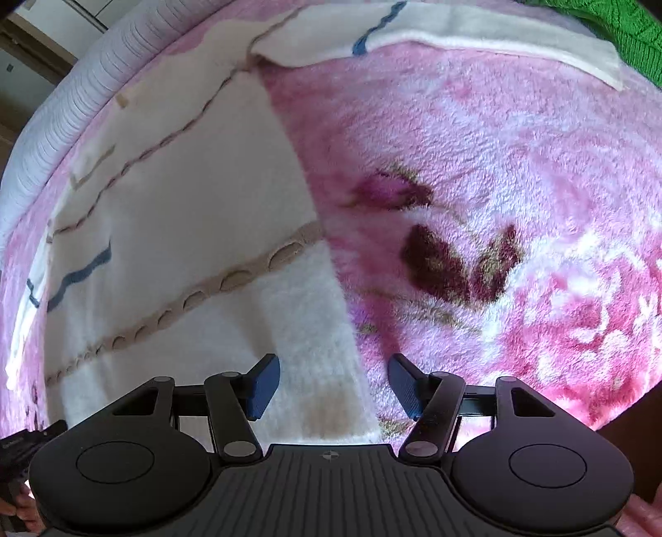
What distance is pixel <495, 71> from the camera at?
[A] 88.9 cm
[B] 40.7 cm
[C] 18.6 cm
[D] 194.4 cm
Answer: C
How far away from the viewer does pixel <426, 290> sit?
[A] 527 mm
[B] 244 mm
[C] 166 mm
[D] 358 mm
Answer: C
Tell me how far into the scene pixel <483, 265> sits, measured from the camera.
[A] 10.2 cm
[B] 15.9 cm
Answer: B
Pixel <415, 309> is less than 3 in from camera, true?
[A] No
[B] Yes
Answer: A
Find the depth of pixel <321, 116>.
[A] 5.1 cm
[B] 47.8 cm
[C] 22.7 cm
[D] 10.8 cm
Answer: C
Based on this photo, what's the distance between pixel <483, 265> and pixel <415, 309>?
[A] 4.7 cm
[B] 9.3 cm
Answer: A
